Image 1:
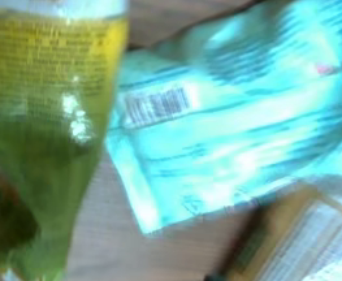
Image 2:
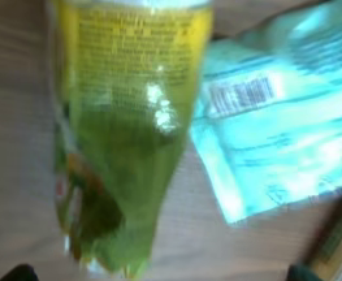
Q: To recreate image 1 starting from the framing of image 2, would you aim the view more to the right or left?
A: right
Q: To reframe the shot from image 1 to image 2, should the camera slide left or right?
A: left
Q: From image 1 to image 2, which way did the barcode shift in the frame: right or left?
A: right
